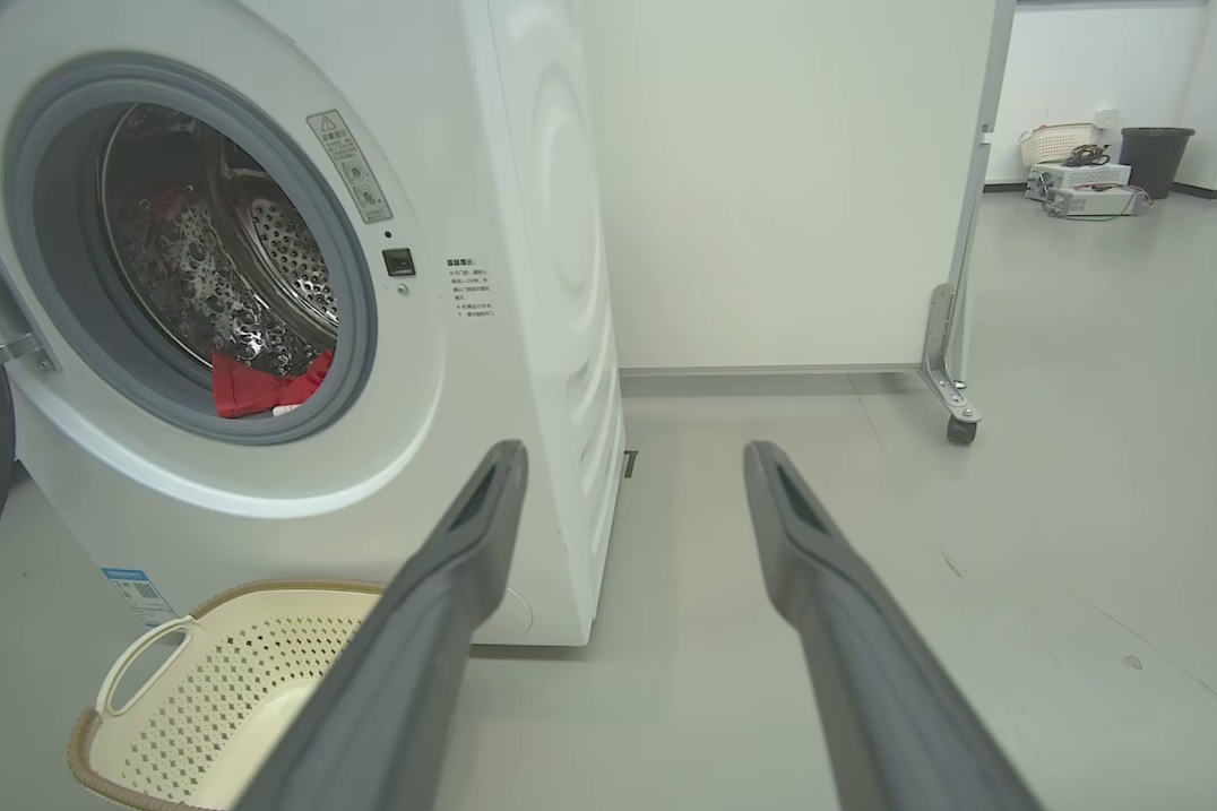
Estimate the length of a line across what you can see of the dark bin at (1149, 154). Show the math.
True span ~ 22.8 cm
Edges: (1122, 143), (1178, 166)
Span in the image = sqrt((1178 - 1122)**2 + (166 - 143)**2) = 61 px
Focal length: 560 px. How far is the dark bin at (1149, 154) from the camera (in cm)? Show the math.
Distance from the camera = focal length * true span / span in the image = 560 * 22.8 / 61 = 209.3 cm
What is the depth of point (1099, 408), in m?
0.966
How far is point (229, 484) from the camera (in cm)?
55.8
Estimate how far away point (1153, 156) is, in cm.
209.5
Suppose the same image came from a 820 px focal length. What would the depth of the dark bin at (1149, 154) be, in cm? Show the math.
Distance from the camera = focal length * true span / span in the image = 820 * 22.8 / 61 = 306.5 cm
